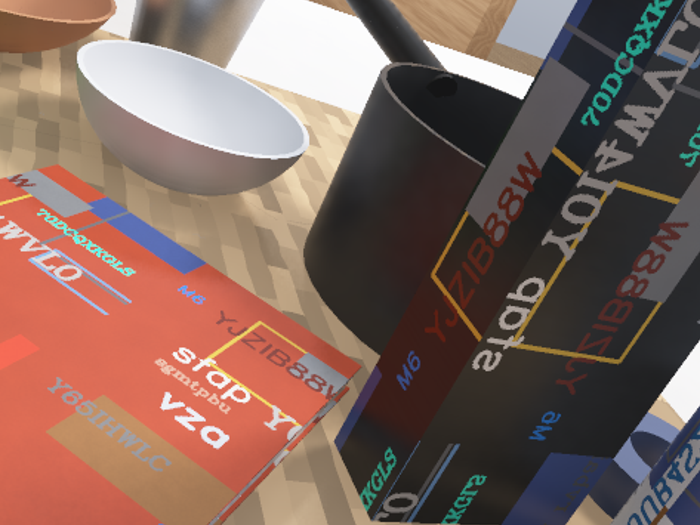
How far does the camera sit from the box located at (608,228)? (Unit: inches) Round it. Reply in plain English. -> It's roughly 10 inches from the lens.
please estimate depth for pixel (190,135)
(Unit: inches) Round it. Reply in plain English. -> Pixel (190,135) sits about 19 inches away.
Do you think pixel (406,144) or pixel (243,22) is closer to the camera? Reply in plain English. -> It looks like pixel (406,144) is nearer.
